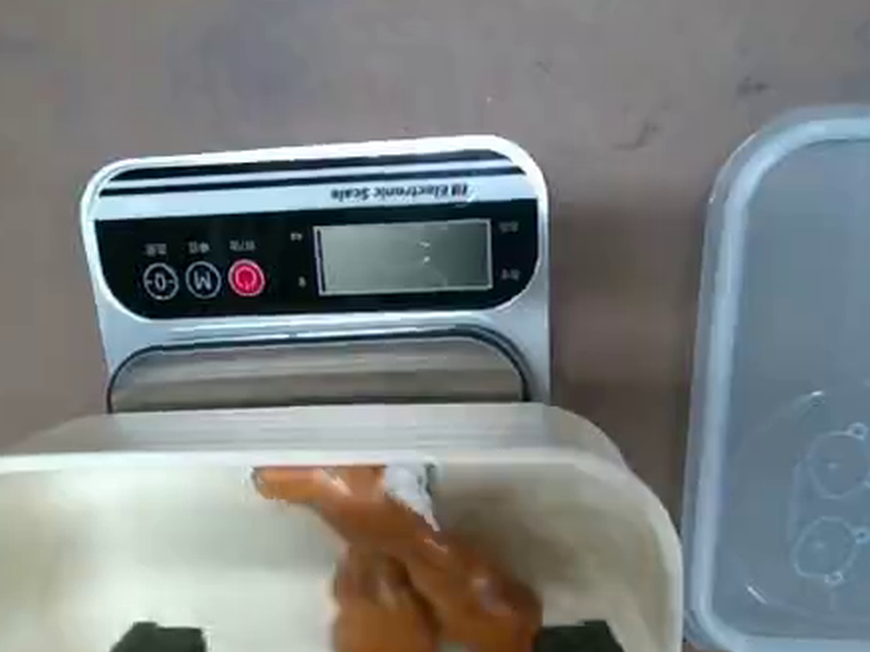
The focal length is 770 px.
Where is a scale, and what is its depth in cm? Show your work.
Position in the image: (326, 274)
Opposite edges: (91, 279), (547, 267)
Size in the image = √((547 - 91)² + (279 - 267)²) = 456 px
Actual size ≈ 14.6 cm
Distance = focal length · actual size / size in the image = 770 · 14.6 / 456 = 24.7 cm
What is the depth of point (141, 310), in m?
0.25
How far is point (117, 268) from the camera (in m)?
0.25
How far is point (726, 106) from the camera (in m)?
0.23
